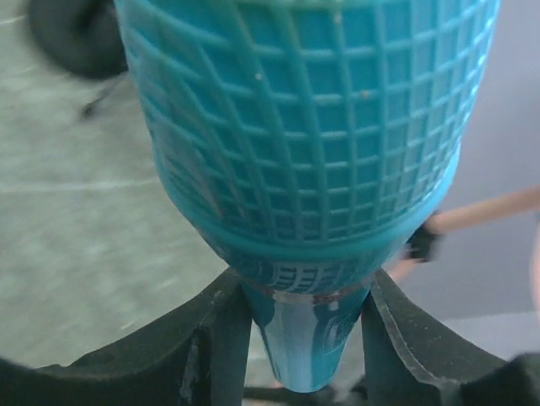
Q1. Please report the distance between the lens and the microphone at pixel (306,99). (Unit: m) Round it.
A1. I'd say 0.06m.

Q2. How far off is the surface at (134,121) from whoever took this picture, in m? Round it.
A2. Somewhere near 0.58m.

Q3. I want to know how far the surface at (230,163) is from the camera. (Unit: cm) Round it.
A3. 7cm or so.

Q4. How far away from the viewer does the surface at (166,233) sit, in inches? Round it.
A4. Estimated at 22in.

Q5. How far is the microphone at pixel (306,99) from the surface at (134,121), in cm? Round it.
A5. I get 56cm.

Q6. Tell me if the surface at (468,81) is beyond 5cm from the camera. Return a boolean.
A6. true

